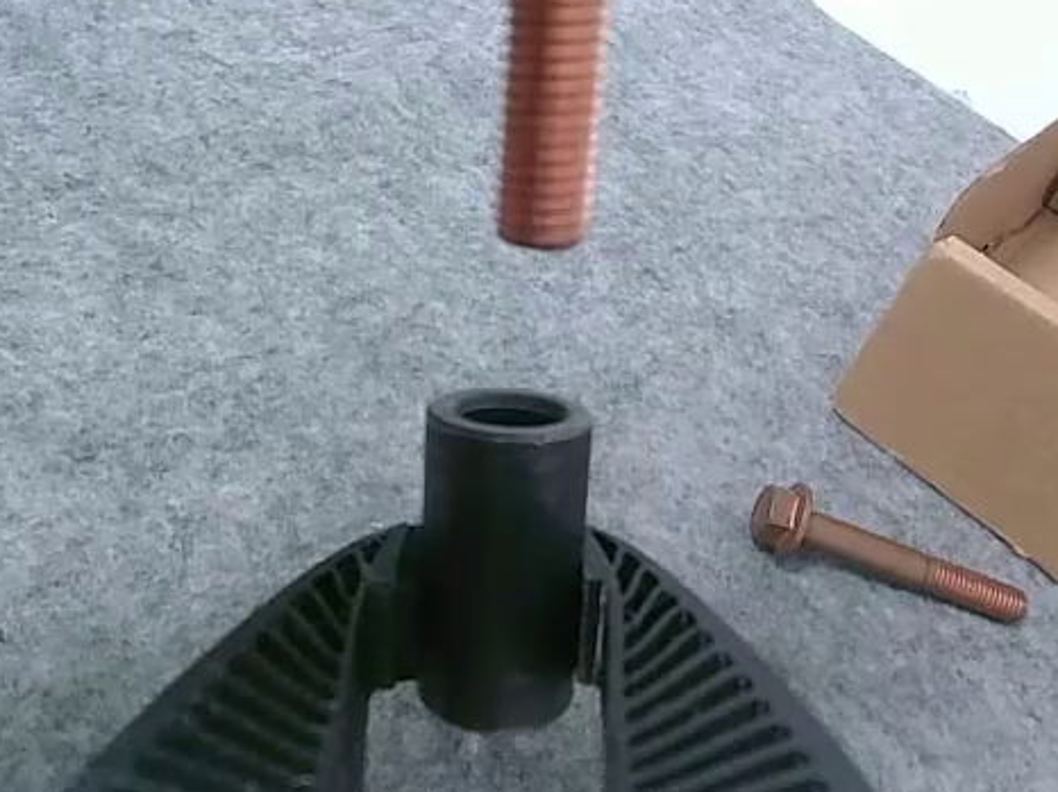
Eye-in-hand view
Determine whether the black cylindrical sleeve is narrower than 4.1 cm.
Yep.

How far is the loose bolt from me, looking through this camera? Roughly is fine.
The loose bolt is at a depth of 26 cm.

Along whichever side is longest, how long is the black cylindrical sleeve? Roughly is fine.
Measured along its longest side, the black cylindrical sleeve is about 4 cm.

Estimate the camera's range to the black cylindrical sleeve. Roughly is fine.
By my estimate, the black cylindrical sleeve is 12 cm from the camera.

